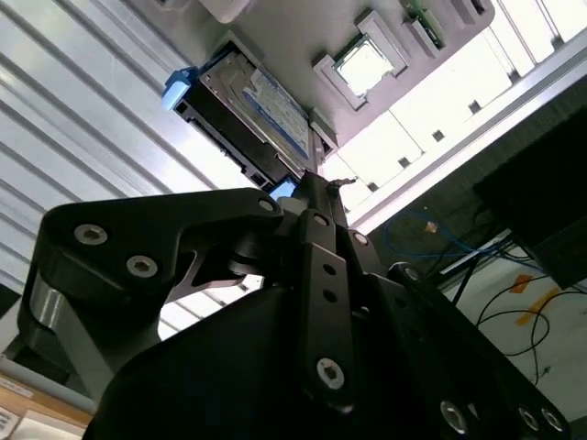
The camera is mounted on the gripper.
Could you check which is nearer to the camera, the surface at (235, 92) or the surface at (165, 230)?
The surface at (165, 230).
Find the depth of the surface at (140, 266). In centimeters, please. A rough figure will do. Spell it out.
Seven centimetres.
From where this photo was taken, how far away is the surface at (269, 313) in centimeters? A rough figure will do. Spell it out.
Eight centimetres.
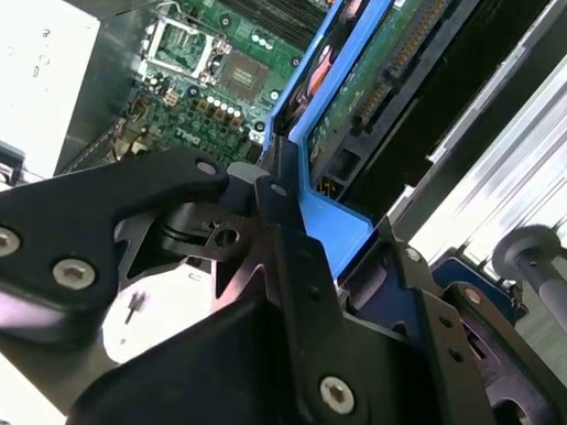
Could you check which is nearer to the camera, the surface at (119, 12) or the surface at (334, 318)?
The surface at (334, 318).
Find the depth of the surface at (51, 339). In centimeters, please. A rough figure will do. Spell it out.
Seven centimetres.
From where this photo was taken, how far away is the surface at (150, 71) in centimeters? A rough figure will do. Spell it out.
Forty-two centimetres.
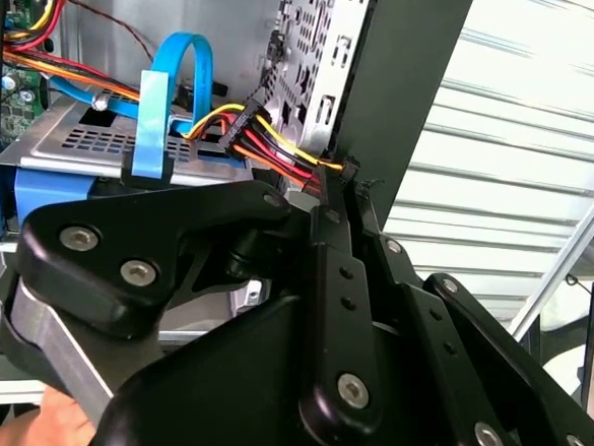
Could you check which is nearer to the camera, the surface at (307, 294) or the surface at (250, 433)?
The surface at (250, 433).
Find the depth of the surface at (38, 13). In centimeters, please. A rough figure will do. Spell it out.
Twenty-five centimetres.
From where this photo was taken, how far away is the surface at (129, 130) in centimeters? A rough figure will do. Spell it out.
Twenty-two centimetres.
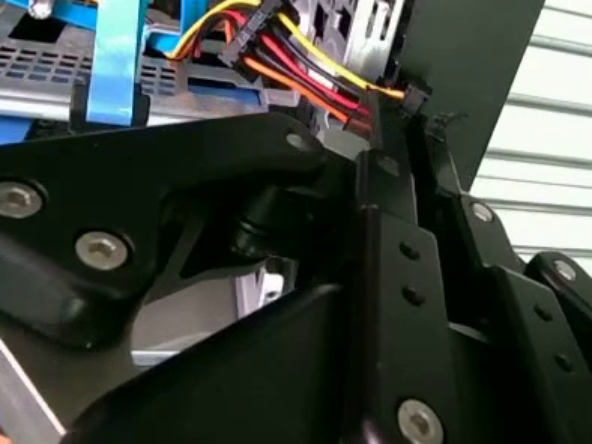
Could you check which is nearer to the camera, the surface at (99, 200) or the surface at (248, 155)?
The surface at (99, 200).
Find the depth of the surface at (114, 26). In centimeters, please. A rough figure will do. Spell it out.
Twelve centimetres.
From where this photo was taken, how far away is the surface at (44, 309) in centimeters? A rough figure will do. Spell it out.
Seven centimetres.
